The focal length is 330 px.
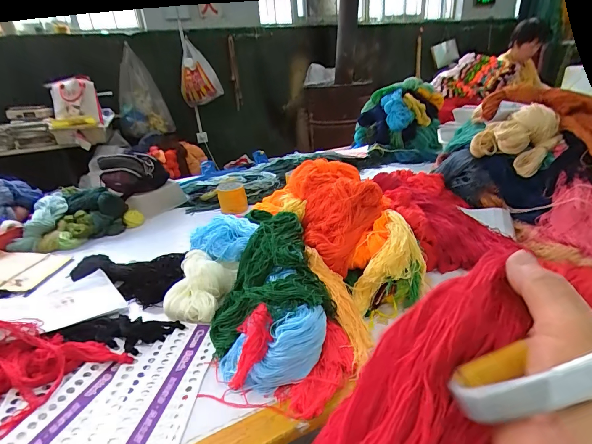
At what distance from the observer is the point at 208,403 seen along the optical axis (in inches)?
17.30

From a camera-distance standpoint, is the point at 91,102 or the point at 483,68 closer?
the point at 483,68

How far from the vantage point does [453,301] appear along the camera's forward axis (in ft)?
0.590

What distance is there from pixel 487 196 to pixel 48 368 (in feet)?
3.007

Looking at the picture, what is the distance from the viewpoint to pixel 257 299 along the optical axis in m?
0.504

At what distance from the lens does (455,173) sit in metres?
0.813

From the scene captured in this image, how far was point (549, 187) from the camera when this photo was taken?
2.351 feet

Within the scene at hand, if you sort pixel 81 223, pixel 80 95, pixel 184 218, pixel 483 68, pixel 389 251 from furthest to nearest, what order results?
pixel 80 95 → pixel 483 68 → pixel 184 218 → pixel 81 223 → pixel 389 251

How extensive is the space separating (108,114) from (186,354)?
238.7 cm

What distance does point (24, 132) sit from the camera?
2167 millimetres

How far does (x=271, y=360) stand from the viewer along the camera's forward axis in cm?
44.1

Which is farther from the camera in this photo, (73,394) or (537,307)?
(73,394)

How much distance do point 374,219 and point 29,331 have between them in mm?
616

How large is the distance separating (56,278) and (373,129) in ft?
4.120

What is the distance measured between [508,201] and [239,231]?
63.0cm

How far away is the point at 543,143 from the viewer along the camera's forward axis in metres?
0.725

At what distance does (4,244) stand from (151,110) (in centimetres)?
199.1

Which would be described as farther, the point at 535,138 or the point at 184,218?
the point at 184,218

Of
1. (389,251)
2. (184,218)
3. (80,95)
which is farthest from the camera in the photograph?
(80,95)

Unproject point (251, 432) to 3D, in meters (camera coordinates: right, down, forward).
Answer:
(-0.053, 0.251, 0.397)

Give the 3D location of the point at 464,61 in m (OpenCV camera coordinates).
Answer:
(0.847, -0.807, 1.676)

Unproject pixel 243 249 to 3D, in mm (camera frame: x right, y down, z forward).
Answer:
(-100, 52, 635)

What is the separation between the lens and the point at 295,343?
1.449ft
